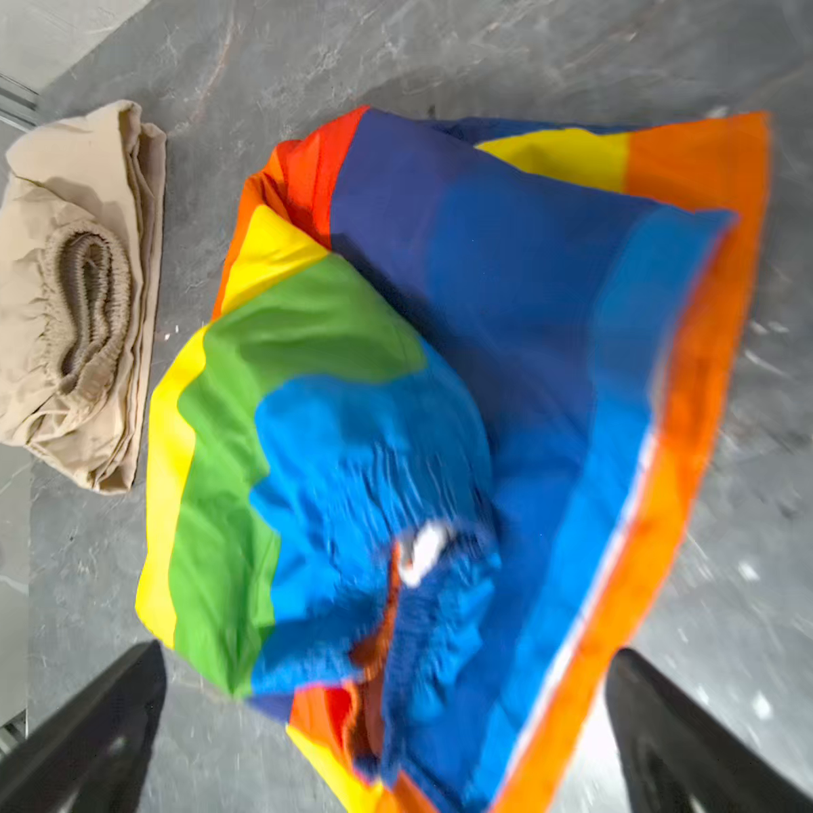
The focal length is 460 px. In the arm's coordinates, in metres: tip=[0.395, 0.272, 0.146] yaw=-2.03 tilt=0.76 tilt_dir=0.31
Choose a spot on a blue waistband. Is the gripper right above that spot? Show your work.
Blue waistband: pixel (362, 458)
Going straight down, the gripper lands at: (532, 549)
Gap right in the picture ≈ -0.037 m
Gap up in the picture ≈ 0.036 m
Picture right, in the arm's axes = (cos(yaw), sin(yaw)) = (cos(-2.03), sin(-2.03)) = (-0.443, -0.896)
Picture up, in the arm's axes = (-sin(yaw), cos(yaw)) = (0.896, -0.443)
Move = gap right * picture right + gap up * picture up = -0.037 * (-0.443, -0.896) + 0.036 * (0.896, -0.443) = (0.049, 0.017) m
New position = tip + move = (0.395, 0.272) + (0.049, 0.017) = (0.444, 0.289) m
Distance to move = sqrt(0.049^2 + 0.017^2) = 0.052 m
Lined up (within 0.02 m)? 0.052 >= 0.02, so no
